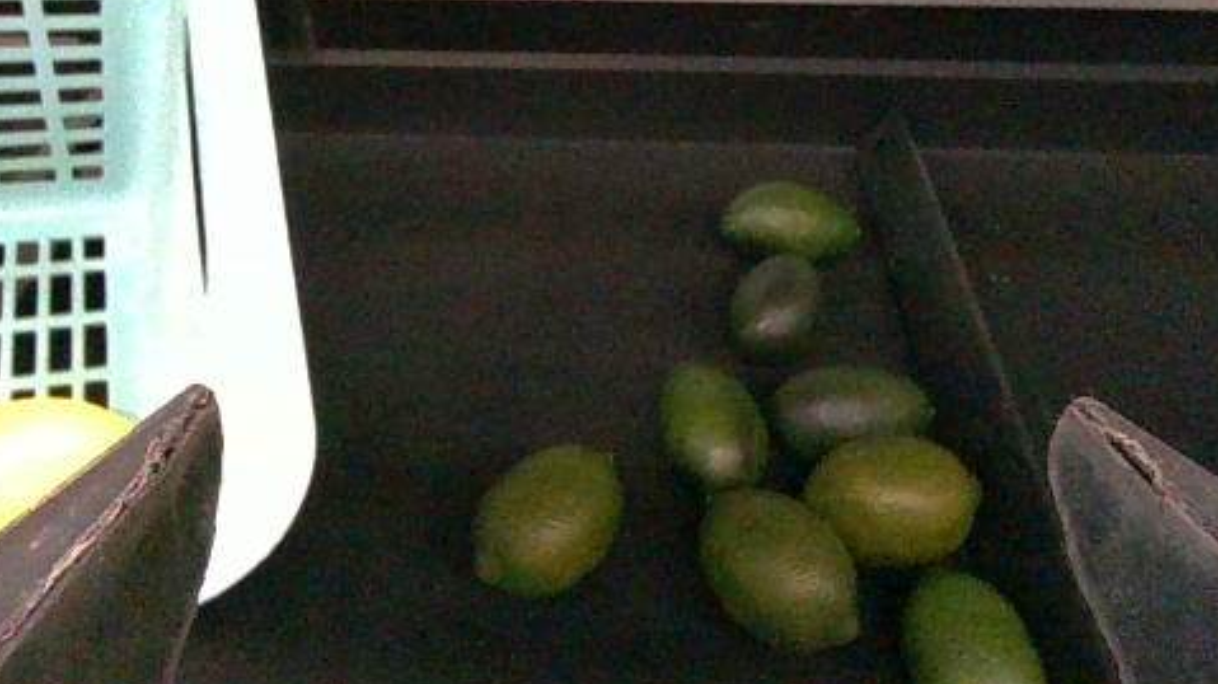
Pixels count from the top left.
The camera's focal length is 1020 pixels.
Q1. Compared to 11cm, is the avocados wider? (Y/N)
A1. N

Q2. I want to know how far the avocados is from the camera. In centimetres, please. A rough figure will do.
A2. That's 48cm.

